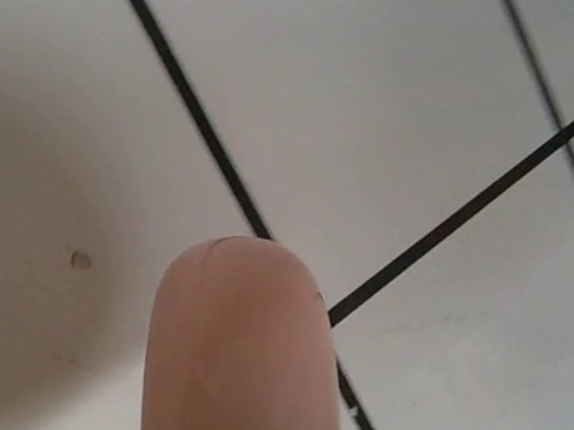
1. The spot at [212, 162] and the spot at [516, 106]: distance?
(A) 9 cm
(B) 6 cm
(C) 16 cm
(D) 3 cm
(A)
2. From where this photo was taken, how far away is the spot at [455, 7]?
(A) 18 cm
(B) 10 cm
(A)
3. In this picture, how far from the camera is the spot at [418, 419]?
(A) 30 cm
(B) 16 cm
(B)
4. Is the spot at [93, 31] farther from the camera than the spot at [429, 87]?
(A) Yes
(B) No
(B)
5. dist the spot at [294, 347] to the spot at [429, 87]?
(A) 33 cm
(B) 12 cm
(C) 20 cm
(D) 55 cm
(B)
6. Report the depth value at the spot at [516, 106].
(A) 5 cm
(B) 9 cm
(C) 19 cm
(C)
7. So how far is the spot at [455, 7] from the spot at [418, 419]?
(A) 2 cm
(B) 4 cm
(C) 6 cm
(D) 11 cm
(D)
